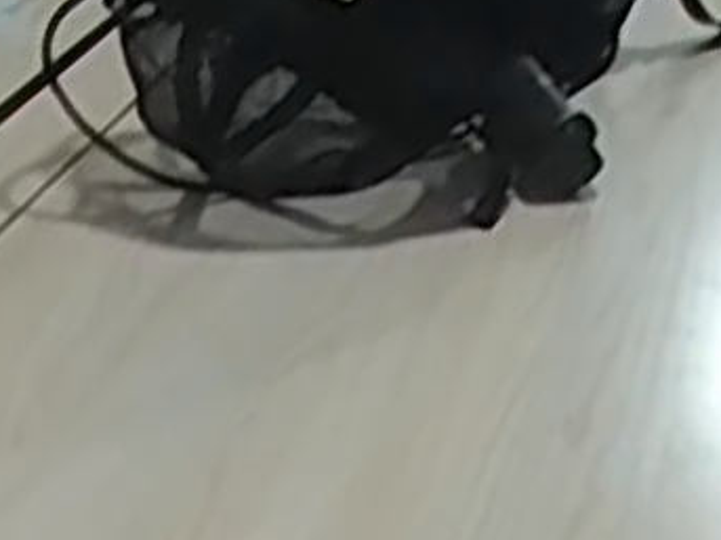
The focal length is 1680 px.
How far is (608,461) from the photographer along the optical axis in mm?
760

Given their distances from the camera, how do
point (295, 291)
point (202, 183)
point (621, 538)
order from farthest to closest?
point (202, 183), point (295, 291), point (621, 538)

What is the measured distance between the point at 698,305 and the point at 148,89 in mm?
336

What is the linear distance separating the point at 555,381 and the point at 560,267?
12.0 cm

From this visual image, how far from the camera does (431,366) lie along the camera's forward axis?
31.93 inches

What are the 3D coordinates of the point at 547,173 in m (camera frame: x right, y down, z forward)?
(0.110, -0.057, 0.994)

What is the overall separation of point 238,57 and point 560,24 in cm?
33.5

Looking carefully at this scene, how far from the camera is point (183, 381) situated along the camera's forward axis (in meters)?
0.785

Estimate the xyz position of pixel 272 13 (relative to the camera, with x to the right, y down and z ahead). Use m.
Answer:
(-0.051, -0.148, 0.968)

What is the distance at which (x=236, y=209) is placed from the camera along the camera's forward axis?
941 millimetres

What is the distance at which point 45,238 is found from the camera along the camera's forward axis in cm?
91.1

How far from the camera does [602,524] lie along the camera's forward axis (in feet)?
2.317

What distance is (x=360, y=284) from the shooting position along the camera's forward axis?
0.886 meters

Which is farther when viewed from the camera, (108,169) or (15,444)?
(108,169)

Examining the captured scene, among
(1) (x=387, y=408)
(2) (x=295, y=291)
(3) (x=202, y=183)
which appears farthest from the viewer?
(3) (x=202, y=183)

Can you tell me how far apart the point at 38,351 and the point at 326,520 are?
0.620 ft

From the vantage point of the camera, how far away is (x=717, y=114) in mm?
1119

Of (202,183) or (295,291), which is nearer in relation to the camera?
(295,291)

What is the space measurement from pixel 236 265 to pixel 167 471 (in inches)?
8.14

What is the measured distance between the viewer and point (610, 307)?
888mm

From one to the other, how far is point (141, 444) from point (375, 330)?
153 millimetres

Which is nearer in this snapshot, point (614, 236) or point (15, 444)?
point (15, 444)

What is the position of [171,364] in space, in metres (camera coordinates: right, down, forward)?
(-0.090, 0.045, 0.796)
